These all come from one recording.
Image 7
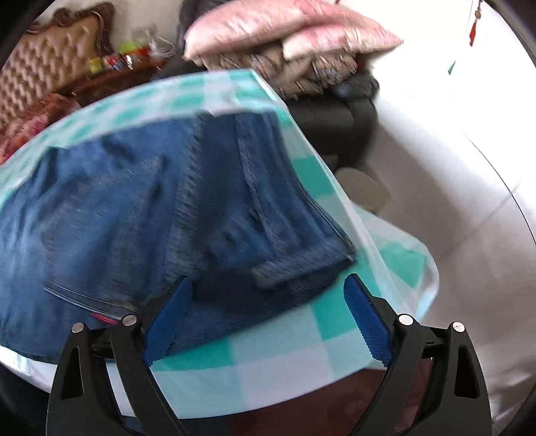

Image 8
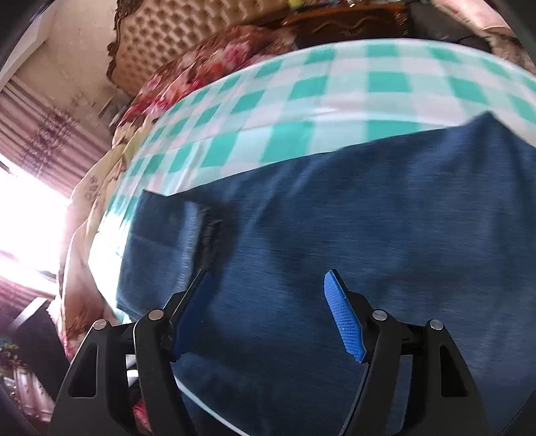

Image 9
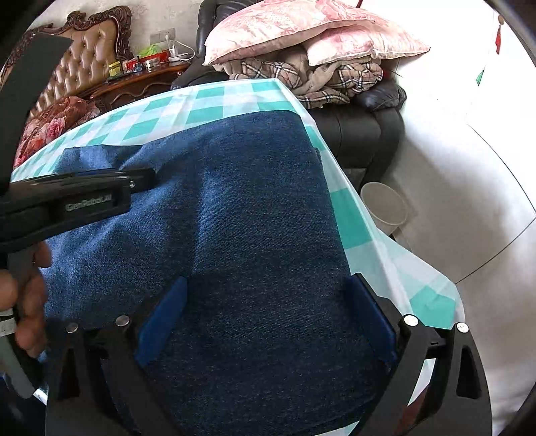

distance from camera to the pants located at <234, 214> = 12.8 cm
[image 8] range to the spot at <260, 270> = 16.3 cm
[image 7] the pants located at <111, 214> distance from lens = 13.5 cm
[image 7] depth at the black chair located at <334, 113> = 69.3 cm
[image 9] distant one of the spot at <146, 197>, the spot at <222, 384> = The spot at <146, 197>
